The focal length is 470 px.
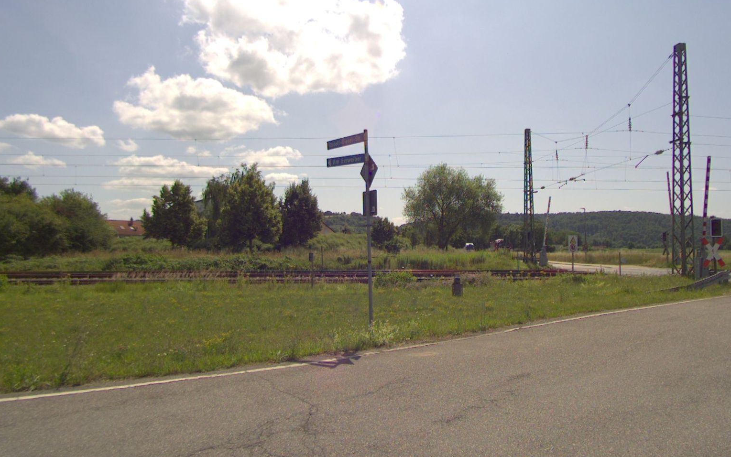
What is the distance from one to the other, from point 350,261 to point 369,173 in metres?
30.0

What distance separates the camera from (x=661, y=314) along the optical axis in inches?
393

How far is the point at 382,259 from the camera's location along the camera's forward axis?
38461 mm

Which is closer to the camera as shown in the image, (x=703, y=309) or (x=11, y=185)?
(x=703, y=309)

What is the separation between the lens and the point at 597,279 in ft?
66.7

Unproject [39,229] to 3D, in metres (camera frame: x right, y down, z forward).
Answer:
(-29.01, 0.04, 41.66)

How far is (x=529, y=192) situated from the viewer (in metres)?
40.1

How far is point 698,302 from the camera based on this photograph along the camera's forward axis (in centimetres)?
1221

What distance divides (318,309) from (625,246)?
46.8 meters

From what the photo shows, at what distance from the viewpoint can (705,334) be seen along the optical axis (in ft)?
25.0

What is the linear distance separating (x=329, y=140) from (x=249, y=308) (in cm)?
574

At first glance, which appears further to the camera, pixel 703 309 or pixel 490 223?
pixel 490 223

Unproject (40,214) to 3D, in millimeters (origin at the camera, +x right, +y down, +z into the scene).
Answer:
(-29358, -1212, 42251)

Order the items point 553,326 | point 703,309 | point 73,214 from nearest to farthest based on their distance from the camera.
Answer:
point 553,326
point 703,309
point 73,214

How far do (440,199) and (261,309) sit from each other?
179 feet

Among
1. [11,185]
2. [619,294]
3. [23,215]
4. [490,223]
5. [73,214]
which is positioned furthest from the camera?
[490,223]

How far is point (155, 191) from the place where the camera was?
49.5 meters

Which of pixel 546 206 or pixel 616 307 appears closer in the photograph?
pixel 616 307

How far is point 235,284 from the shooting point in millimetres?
21623

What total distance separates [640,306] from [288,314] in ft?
27.7

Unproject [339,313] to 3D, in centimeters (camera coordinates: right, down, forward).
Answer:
(-63, 194, 1111)

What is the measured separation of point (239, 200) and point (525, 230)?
2885 centimetres

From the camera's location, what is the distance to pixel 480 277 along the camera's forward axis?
21854mm
